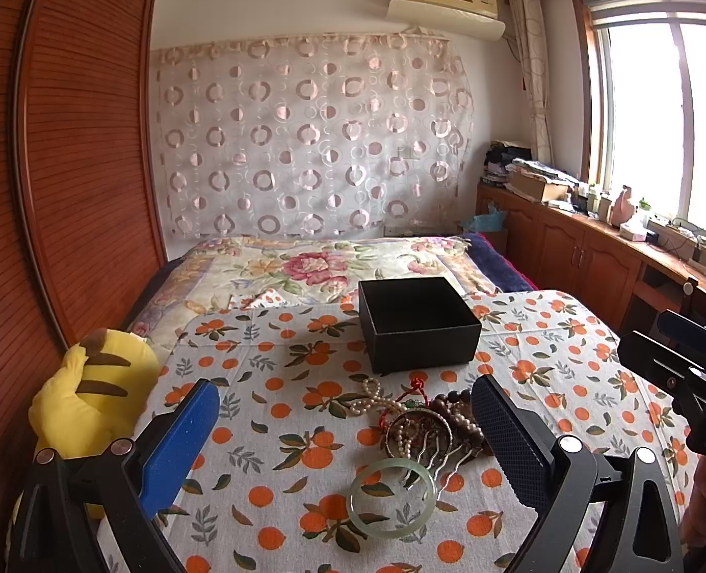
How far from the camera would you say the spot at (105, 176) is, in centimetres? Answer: Close to 75.9 centimetres.
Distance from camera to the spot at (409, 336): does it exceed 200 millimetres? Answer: Yes.
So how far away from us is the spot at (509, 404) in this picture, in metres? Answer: That's 0.086 metres.
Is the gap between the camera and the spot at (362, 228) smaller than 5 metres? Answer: Yes.
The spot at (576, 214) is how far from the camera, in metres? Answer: Maybe 1.424 metres.
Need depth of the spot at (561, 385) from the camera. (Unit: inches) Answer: It's 12.3 inches away.
